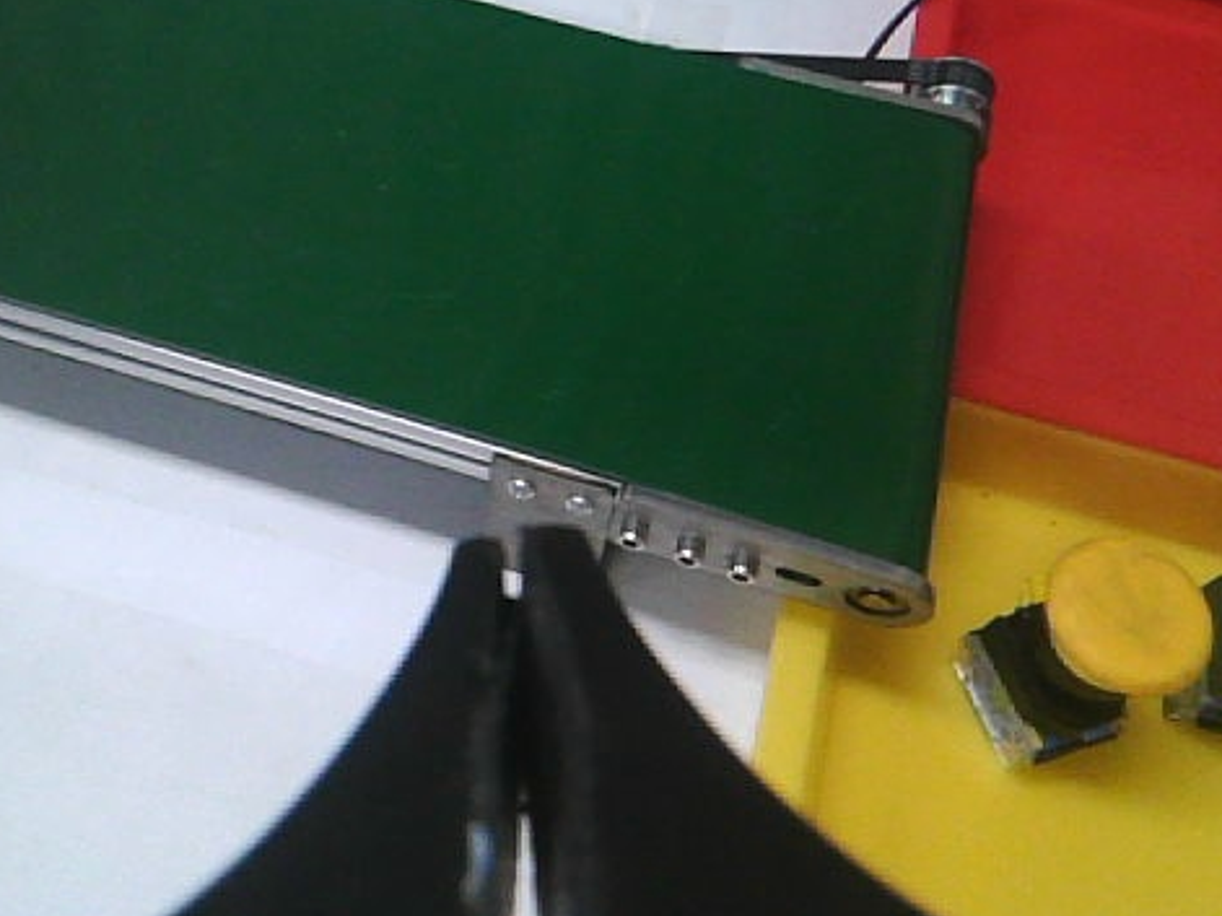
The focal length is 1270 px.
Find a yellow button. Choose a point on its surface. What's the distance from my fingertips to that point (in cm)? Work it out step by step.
Where the fingertips would meet: pixel (540, 637), depth ≈ 11.7 cm
Yellow button: pixel (1129, 621), depth ≈ 30.3 cm
Forward = object depth - fingertip depth = 30.3 - 11.7 = 18.6 cm
Right of the fingertips ≈ 14.3 cm
Down from the fingertips ≈ 4.7 cm
Straight-line distance = √(forward² + right² + down²) = √(18.6² + 14.3² + 4.7²) = 23.9 cm
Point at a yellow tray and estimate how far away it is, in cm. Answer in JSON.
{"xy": [1176, 829], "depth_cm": 34.8}
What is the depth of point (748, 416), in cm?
33.4
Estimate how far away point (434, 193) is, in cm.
36.8
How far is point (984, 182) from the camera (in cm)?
46.5
